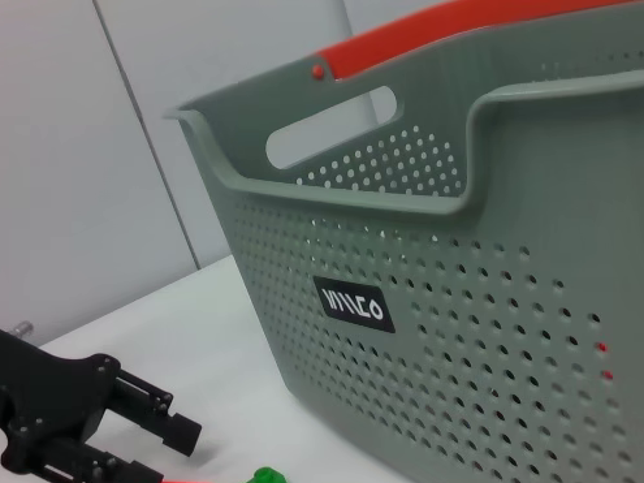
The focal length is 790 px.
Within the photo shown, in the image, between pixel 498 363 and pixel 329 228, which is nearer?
pixel 498 363

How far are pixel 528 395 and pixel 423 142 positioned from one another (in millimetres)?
310

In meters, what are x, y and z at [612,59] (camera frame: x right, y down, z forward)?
(0.175, -0.110, 0.476)

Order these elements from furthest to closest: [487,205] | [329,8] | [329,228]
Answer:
1. [329,8]
2. [329,228]
3. [487,205]

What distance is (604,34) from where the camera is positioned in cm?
47.4

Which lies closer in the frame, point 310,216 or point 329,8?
point 310,216

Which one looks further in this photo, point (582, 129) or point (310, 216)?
point (310, 216)

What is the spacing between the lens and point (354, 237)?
12.76 inches

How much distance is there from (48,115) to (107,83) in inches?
2.42

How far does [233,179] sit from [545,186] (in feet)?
0.67

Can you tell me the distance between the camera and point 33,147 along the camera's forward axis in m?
0.73

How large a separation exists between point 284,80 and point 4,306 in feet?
1.29

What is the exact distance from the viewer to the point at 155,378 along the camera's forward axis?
60.3cm

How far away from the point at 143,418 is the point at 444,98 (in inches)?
11.79

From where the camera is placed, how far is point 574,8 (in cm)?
48.5

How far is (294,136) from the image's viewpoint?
2.770ft

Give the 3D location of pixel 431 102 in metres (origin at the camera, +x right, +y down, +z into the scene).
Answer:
(0.078, -0.100, 0.562)

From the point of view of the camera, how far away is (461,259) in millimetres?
274

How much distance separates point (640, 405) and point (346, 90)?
33.9 cm

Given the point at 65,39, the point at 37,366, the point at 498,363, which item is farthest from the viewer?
the point at 65,39

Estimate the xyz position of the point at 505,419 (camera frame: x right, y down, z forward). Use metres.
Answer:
(0.069, 0.067, 0.300)

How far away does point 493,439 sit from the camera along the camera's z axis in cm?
31.0

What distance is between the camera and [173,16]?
2.517ft
